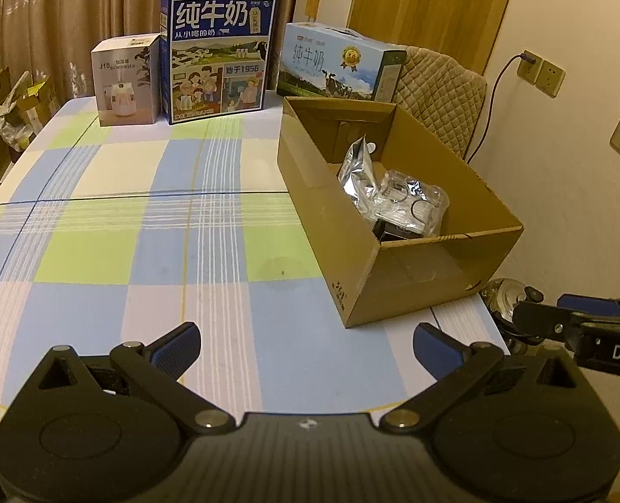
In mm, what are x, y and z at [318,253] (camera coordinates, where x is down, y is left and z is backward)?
(2, -11, -412)

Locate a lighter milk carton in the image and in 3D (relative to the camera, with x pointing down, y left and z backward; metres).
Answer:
(338, 63), at (-0.424, -0.064, -0.646)

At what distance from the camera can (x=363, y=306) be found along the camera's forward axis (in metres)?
0.328

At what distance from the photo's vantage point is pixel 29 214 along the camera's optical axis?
0.383 m

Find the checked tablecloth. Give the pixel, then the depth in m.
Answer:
(142,215), 0.429 m

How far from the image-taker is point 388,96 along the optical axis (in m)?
0.707

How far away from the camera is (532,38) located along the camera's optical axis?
2.073 ft

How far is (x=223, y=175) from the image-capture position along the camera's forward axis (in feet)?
1.714

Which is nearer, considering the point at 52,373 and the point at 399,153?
the point at 52,373

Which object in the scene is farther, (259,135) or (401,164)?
(259,135)

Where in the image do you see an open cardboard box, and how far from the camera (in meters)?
(408, 276), 0.312 meters

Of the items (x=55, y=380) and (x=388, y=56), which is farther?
(x=388, y=56)

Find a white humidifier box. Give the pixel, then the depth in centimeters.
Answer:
(127, 88), 53.1 centimeters

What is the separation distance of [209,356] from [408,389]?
210 mm

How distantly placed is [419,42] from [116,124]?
833mm

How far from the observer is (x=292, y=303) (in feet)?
1.216

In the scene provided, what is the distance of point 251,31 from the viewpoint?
1.805 feet

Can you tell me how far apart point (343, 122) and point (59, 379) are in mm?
548

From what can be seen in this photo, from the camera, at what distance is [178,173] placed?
1.664 ft

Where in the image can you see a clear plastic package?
(413, 201)

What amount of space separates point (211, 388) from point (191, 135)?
1.632ft

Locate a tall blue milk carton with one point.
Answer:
[217, 53]

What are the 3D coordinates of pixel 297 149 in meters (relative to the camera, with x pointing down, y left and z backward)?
(-0.140, 0.017, -0.433)
